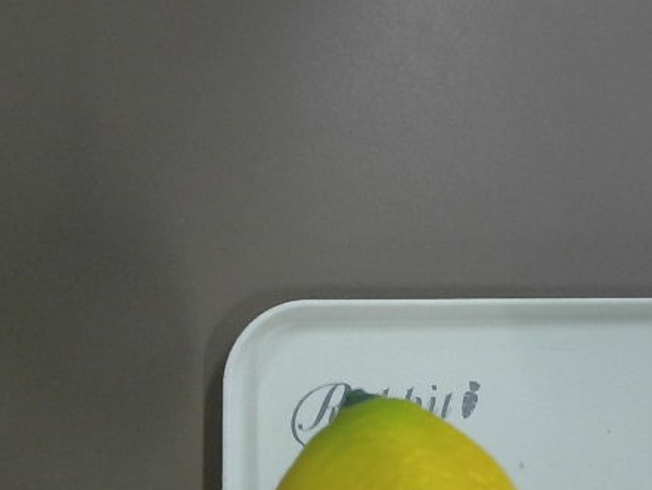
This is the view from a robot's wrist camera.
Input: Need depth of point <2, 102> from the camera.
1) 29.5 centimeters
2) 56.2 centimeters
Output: 1
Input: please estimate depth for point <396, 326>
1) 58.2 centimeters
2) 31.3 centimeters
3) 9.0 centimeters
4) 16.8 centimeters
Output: 2
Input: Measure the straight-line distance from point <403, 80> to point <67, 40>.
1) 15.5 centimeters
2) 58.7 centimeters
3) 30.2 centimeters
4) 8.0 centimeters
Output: 1
